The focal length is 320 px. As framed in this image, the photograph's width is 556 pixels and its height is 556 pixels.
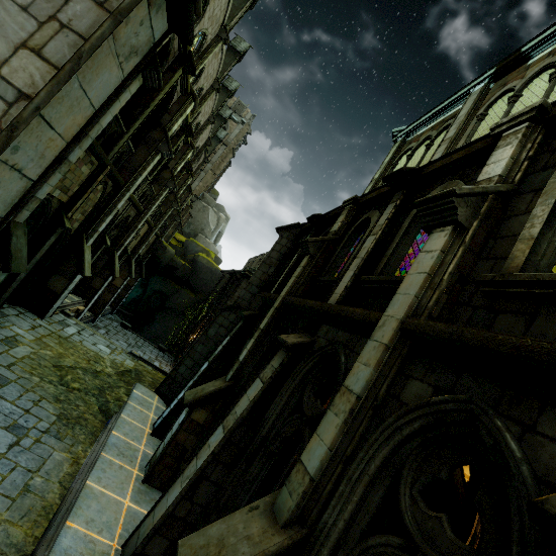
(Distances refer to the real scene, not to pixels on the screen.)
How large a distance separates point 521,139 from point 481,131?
5.48 m

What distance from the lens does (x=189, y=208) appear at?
38.2 meters

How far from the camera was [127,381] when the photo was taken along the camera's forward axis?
1285cm

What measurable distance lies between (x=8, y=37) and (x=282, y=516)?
571 centimetres

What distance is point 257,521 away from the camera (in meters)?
3.72

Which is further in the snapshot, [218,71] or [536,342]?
[218,71]

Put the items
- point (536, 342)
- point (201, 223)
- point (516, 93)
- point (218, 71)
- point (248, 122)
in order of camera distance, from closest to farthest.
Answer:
point (536, 342) < point (516, 93) < point (218, 71) < point (201, 223) < point (248, 122)

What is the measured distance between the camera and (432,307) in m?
3.85

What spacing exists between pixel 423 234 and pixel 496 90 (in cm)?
640

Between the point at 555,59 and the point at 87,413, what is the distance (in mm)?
15065

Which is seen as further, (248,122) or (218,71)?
(248,122)

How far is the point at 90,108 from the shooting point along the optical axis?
3793 mm

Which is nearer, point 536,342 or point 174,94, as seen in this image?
point 536,342

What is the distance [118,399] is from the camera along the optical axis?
10986mm

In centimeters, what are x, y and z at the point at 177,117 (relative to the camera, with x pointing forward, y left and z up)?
(1494, 484, 766)

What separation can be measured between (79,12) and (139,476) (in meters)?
8.91

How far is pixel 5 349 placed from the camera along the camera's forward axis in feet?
31.5

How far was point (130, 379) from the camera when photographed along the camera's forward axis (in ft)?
43.4

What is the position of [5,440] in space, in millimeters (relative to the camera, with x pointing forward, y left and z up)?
(6620, 5634, -3336)

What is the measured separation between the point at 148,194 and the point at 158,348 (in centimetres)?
1559

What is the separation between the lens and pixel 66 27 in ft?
10.5

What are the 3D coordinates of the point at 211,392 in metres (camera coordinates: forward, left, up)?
(8.07, 1.66, -2.82)

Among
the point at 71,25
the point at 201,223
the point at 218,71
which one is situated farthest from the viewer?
the point at 201,223
